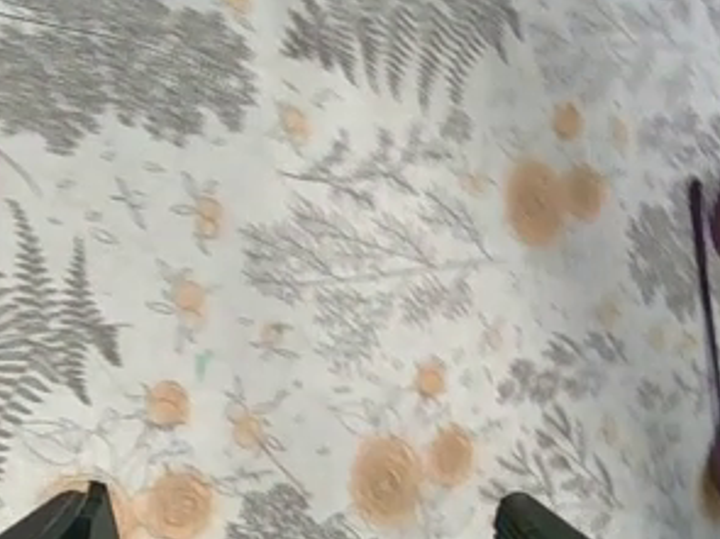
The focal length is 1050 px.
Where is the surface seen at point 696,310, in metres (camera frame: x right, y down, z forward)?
(0.199, 0.026, 0.632)

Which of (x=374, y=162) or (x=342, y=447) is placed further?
(x=374, y=162)

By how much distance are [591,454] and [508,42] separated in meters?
0.219

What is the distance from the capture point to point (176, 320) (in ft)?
1.332

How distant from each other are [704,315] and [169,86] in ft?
1.212

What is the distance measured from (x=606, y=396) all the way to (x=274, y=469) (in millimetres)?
222

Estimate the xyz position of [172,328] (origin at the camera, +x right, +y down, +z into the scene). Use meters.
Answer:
(-0.073, 0.023, 0.405)

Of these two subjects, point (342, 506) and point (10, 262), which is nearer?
point (10, 262)

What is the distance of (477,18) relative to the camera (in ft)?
1.763

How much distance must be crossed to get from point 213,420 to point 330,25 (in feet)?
0.605

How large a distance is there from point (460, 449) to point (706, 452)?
205 mm

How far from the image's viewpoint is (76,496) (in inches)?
5.41

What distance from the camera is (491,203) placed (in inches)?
20.82

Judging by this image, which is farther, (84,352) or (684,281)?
(684,281)

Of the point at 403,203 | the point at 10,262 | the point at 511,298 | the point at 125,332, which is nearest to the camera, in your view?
the point at 10,262

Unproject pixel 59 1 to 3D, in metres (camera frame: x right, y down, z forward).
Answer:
(-0.111, -0.098, 0.392)

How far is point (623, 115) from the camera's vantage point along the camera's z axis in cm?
60.8

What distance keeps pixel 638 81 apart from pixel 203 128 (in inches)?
11.77

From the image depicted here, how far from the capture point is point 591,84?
23.29 inches

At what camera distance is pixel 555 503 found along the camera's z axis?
0.534 meters

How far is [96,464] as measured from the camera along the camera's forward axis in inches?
14.84

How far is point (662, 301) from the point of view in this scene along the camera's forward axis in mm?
612

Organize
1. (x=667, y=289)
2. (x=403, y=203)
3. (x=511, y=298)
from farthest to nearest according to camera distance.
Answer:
(x=667, y=289) → (x=511, y=298) → (x=403, y=203)
